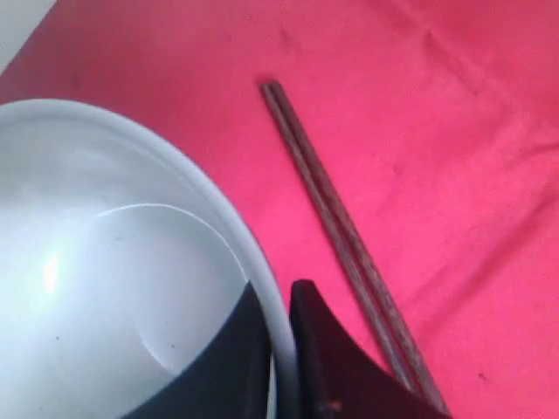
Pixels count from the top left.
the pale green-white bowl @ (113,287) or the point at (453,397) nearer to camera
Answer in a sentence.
Between the pale green-white bowl @ (113,287) and the point at (453,397), the one closer to the camera is the pale green-white bowl @ (113,287).

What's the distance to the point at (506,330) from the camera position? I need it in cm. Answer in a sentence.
From where the picture was taken, the point at (506,330) is about 16.9 cm away.

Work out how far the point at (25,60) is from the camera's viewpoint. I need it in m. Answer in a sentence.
The point at (25,60) has a depth from the camera of 0.234 m.

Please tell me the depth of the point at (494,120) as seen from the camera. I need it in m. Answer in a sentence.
The point at (494,120) lies at roughly 0.172 m from the camera.

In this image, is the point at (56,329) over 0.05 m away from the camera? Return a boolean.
True

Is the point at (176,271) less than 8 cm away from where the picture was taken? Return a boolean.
False

